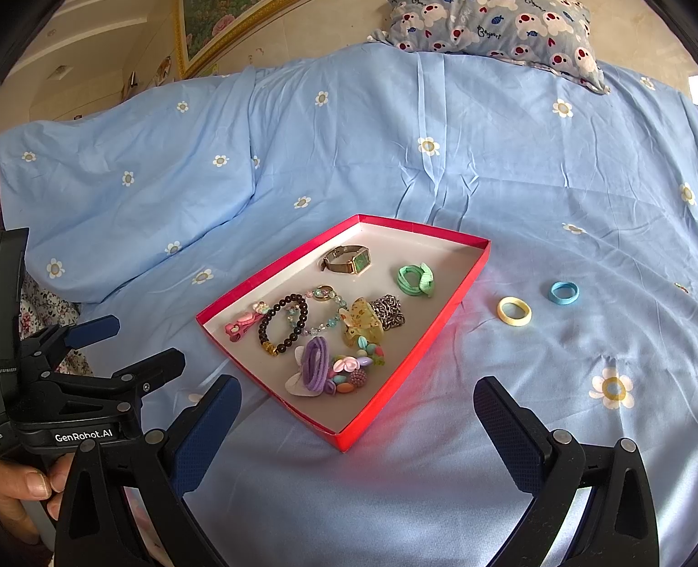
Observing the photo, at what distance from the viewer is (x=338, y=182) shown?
24.65 inches

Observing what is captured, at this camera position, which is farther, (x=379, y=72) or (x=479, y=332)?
(x=379, y=72)

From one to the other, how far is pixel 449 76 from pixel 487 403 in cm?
65.7

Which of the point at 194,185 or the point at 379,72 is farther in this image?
the point at 194,185

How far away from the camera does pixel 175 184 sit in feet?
2.126

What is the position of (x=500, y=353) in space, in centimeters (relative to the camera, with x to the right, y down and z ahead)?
(12.1, 5.5, 19.6)

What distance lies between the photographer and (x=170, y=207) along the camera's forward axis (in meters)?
0.617

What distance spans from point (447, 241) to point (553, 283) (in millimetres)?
148

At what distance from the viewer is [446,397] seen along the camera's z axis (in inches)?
6.83

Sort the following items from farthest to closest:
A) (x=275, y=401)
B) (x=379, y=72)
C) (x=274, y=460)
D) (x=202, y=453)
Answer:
(x=379, y=72)
(x=275, y=401)
(x=274, y=460)
(x=202, y=453)

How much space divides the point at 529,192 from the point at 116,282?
35.41 inches

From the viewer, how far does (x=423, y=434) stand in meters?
0.153

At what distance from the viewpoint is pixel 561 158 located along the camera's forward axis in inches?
15.18

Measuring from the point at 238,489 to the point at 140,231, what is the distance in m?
0.661

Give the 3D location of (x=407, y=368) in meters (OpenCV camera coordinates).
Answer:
(0.042, 0.060, 0.190)

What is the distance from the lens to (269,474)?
144 mm

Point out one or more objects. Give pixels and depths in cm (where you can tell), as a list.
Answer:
- watch (347, 259)
- purple hair tie (313, 363)
- flowered blue bedspread (441, 143): 50.1 cm
- blue ring (564, 293)
- yellow ring (514, 310)
- green hair tie (416, 279)

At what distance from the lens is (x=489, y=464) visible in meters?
0.120
